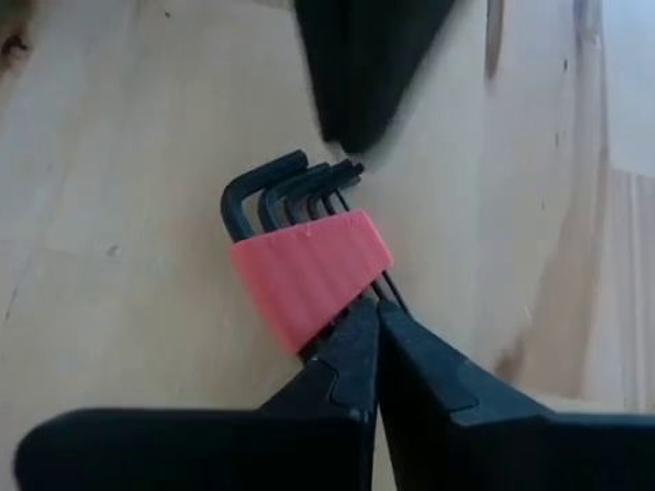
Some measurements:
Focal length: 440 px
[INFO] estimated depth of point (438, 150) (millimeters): 129
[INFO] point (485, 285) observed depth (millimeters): 118
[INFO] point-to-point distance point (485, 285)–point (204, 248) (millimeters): 74
